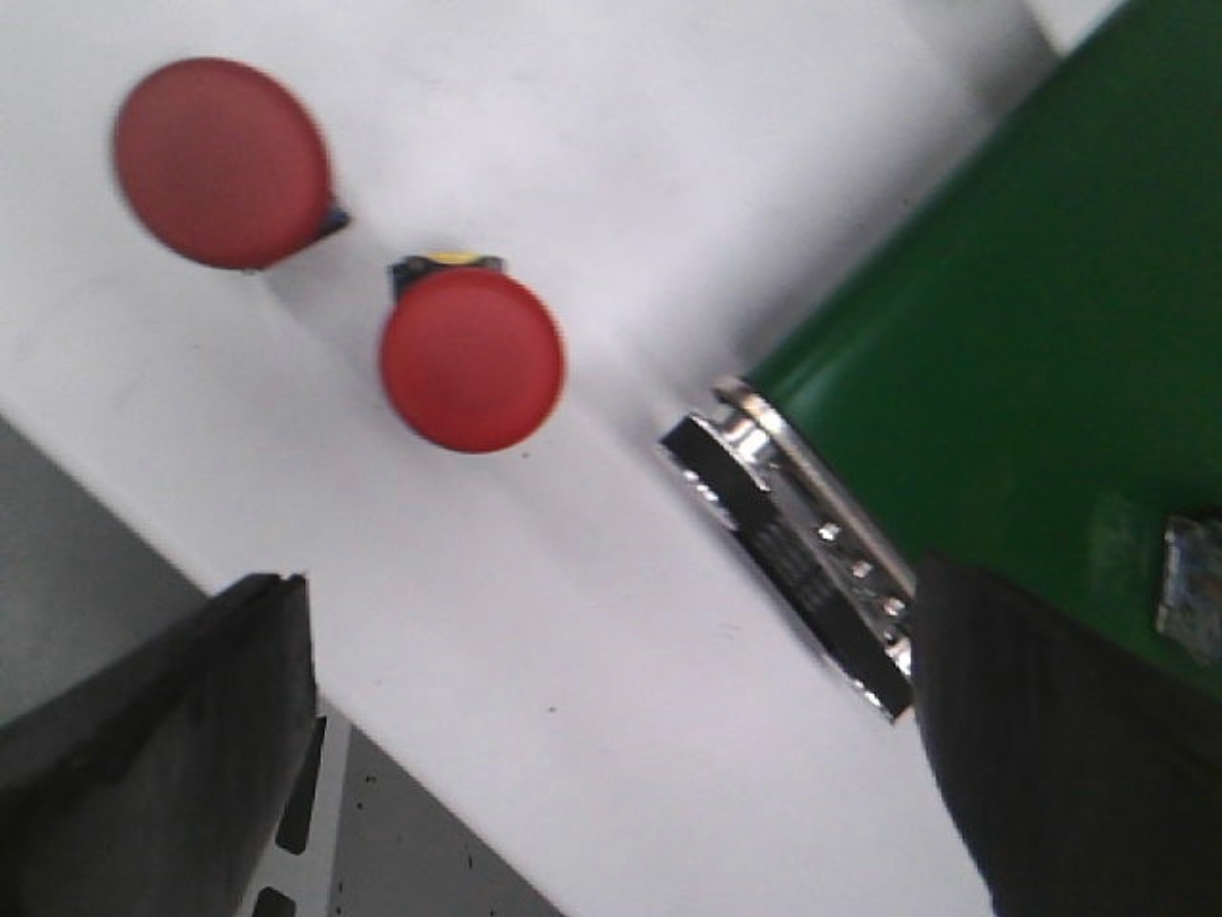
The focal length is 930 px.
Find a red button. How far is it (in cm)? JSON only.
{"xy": [222, 170], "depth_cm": 17.4}
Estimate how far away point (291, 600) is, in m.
0.104
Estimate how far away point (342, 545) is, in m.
0.268
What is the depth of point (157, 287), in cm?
24.5
